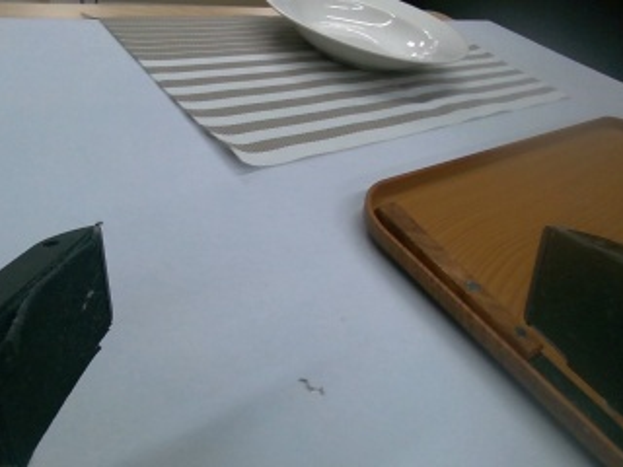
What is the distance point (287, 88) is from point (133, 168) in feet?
0.54

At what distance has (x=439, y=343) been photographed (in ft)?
0.62

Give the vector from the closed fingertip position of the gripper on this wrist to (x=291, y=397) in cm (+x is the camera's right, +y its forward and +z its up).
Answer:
(-0.7, 4.0, -5.7)

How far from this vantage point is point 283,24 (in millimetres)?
458

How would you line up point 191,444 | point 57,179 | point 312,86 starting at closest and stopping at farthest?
1. point 191,444
2. point 57,179
3. point 312,86

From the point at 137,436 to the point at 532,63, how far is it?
2.077 feet

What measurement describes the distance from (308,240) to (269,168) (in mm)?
61

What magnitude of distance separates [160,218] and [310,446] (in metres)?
0.12

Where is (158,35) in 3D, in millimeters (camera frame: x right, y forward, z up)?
(-133, 356, 172)

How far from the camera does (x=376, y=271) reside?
211 millimetres

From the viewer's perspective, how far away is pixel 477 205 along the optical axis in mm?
275

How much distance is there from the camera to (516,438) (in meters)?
0.16

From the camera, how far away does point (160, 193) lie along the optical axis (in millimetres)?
212

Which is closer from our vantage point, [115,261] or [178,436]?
[178,436]

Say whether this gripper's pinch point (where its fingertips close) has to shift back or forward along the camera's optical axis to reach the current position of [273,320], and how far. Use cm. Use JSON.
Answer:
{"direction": "forward", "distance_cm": 6.2}

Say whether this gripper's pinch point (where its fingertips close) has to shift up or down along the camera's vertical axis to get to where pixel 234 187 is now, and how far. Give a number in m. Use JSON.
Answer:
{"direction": "up", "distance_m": 0.027}

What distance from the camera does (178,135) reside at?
0.25 m

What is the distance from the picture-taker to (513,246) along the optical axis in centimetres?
25.2

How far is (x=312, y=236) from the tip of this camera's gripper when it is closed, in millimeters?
106

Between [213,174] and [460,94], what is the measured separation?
0.30 m

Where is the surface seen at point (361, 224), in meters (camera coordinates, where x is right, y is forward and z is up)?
(0.027, 0.235, 0.005)

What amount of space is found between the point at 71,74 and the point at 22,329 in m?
0.28

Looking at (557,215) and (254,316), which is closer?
(254,316)

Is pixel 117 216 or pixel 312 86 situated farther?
pixel 312 86

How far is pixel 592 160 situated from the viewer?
375 mm

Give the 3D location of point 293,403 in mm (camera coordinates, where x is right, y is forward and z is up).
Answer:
(-7, 150, -61)

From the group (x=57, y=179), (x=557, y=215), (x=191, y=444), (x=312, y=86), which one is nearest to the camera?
(x=191, y=444)
